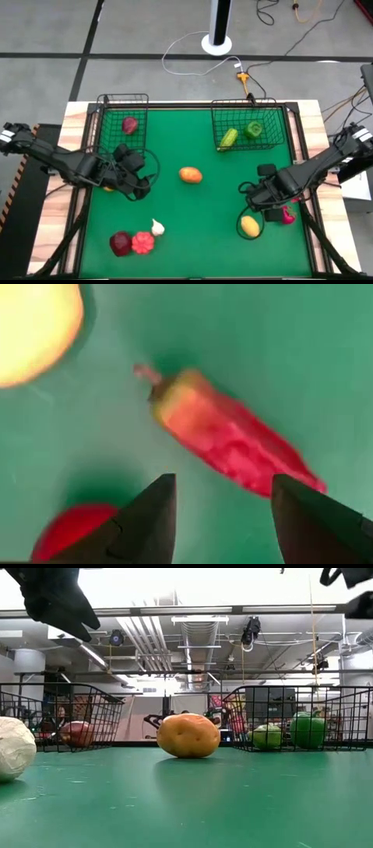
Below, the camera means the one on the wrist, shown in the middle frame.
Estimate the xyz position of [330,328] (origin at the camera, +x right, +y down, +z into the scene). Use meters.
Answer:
(0.090, -0.060, 0.213)

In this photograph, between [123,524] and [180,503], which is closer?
[123,524]

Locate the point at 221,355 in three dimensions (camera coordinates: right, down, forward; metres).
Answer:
(0.022, -0.042, 0.214)

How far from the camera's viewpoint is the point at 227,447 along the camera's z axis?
0.198m

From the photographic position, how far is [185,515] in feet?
0.821

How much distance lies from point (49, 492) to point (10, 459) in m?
0.033

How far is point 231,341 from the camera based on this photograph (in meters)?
0.212

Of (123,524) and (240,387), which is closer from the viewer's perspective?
(123,524)

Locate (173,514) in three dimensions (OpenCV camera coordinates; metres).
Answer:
(-0.003, 0.025, 0.093)

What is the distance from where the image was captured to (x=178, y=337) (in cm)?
20.9

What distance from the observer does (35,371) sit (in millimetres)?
171

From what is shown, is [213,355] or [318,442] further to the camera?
[318,442]

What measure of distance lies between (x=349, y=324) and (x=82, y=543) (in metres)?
0.209

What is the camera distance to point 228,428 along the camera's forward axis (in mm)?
195

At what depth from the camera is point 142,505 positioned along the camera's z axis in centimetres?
8.2

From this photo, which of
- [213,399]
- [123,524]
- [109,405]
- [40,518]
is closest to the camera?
[123,524]

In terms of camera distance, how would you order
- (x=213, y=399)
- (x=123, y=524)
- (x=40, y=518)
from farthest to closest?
(x=40, y=518) > (x=213, y=399) > (x=123, y=524)

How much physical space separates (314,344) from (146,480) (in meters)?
0.142

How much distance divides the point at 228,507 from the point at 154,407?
0.103 metres

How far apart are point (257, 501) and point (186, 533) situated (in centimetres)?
5.8

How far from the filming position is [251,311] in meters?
0.207

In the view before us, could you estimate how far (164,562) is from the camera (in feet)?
0.270

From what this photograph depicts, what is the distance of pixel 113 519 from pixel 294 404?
17.9 cm
